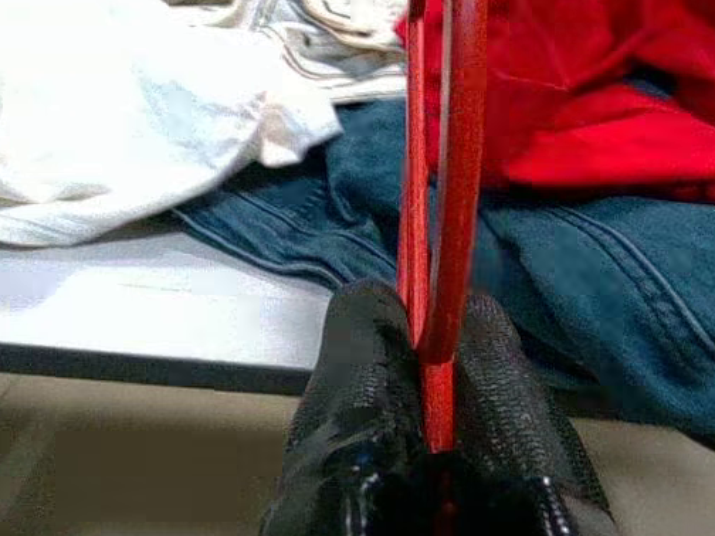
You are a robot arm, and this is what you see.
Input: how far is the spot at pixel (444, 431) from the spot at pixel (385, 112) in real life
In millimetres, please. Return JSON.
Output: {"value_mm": 240}
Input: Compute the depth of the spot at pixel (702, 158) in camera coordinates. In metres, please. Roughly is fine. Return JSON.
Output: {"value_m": 0.21}
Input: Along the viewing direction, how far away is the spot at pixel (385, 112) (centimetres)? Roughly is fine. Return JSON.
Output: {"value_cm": 28}
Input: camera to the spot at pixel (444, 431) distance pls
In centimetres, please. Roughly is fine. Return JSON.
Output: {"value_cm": 6}
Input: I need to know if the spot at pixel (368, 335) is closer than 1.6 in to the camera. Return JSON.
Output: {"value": false}
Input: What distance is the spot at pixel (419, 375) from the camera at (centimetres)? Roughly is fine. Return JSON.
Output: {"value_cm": 7}
